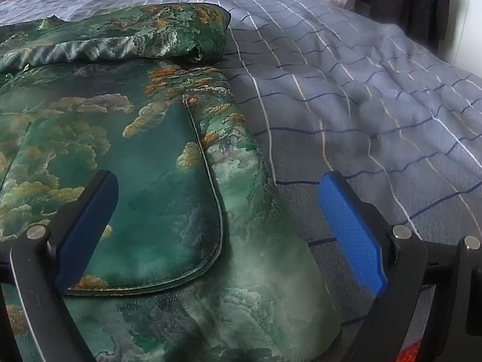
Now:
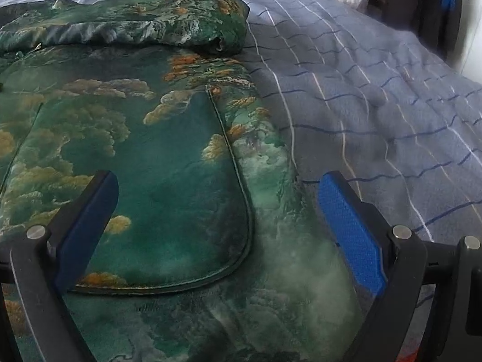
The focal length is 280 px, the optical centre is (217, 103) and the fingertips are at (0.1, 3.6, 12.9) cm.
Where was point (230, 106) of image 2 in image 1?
[205, 114]
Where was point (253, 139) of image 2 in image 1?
[226, 145]
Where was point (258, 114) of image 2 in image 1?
[231, 120]
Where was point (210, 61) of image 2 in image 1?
[189, 70]
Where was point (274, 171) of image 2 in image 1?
[244, 175]
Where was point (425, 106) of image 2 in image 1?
[409, 99]
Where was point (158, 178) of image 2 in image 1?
[136, 187]
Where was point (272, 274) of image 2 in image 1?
[243, 274]
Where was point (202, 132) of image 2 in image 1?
[177, 141]
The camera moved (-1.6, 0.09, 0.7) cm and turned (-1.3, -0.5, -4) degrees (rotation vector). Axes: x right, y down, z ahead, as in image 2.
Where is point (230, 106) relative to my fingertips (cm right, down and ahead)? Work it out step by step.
Same point in image 1: (205, 114)
Lens distortion: small
With the camera's turn undone = (205, 114) rotated by (1.3, 0.5, 4) degrees = (207, 107)
Shift in x = 207 − 230 = -23 px
Pixels from centre = 207 − 217 = -10 px
Depth = (focal length × move right − pixels from centre × move ahead) ÷ shift = (280 × (-1.6) − (-10) × 0.7) ÷ (-23) = (-448 − (-7)) ÷ (-23) = -441 ÷ (-23) = 19.2 cm
Right of the camera = (x − centre x) × depth ÷ focal length = (230 − 217) × 19.2 ÷ 280 = 0.9 cm
Down from the camera = (y − centre y) × depth ÷ focal length = (106 − 103) × 19.2 ÷ 280 = 0.2 cm
Offset = (right, down, depth) − fingertips = (0.9, 0.2, 19.2) − (0.1, 3.6, 12.9) = (0.8, -3.4, 6.3) cm
Would the fingertips close on that exact spot? no
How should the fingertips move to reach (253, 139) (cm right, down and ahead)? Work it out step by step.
Same point in image 1: (226, 145)
Lens distortion: small
With the camera's turn undone = (226, 145) rotated by (1.3, 0.5, 4) degrees = (226, 139)
Shift in x = 226 − 253 = -27 px
Pixels from centre = 226 − 217 = 9 px
Depth = (focal length × move right − pixels from centre × move ahead) ÷ shift = (280 × (-1.6) − 9 × 0.7) ÷ (-27) = (-448 − 6.3) ÷ (-27) = -454.3 ÷ (-27) = 16.8 cm
Right of the camera = (x − centre x) × depth ÷ focal length = (253 − 217) × 16.8 ÷ 280 = 2.2 cm
Down from the camera = (y − centre y) × depth ÷ focal length = (139 − 103) × 16.8 ÷ 280 = 2.2 cm
Offset = (right, down, depth) − fingertips = (2.2, 2.2, 16.8) − (0.1, 3.6, 12.9) = (2.1, -1.4, 3.9) cm
Would the fingertips close on that exact spot? no
